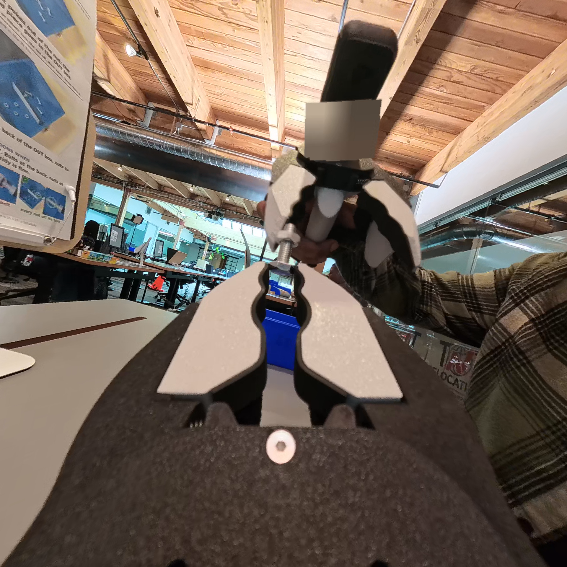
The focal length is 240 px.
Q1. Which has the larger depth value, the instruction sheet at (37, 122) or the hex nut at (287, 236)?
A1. instruction sheet

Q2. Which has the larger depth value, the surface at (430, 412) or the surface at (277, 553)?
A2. surface at (430, 412)

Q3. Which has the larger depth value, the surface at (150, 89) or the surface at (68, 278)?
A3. surface at (150, 89)

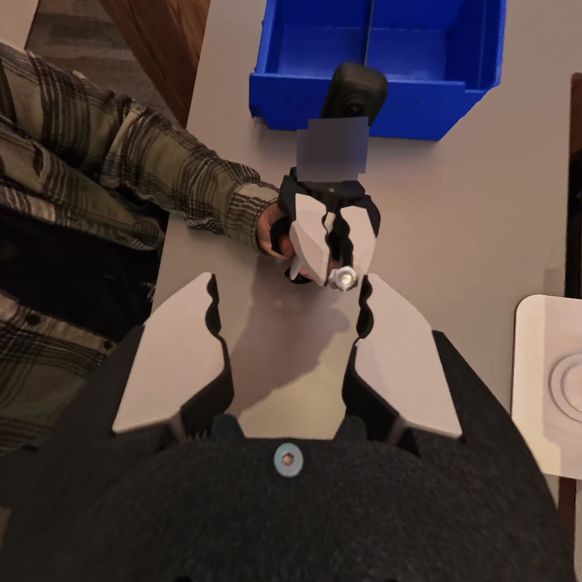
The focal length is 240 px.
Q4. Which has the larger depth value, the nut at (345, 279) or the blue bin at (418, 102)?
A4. blue bin

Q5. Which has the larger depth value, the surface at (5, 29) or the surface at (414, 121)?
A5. surface at (5, 29)

